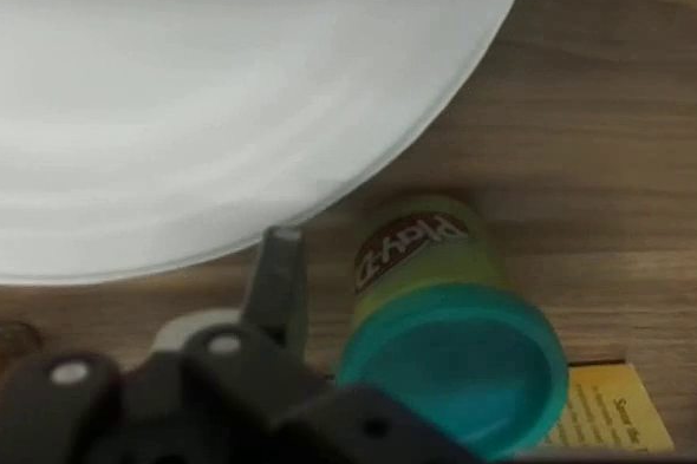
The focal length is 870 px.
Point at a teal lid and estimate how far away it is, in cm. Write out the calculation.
Location: (454, 348)
Opposite edges: (375, 311), (561, 409)
Apparent size = sqrt((561 - 375)^2 + (409 - 311)^2) = 210 px
Real size ≈ 4.4 cm
Distance from the camera = focal length * real size / apparent size = 870 * 4.4 / 210 = 18.2 cm
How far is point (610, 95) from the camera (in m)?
0.218
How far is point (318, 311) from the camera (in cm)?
24.2
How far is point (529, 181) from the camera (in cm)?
22.8
